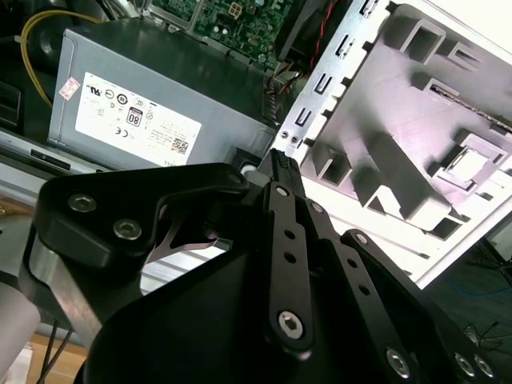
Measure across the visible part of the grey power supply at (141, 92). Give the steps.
True span: about 16.7 cm
Edge pixels: (54, 100), (263, 83)
Apparent span = sqrt((263 - 54)^2 + (100 - 83)^2) = 210 px
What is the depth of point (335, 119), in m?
0.362
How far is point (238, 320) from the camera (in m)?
0.068
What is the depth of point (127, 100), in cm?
20.3
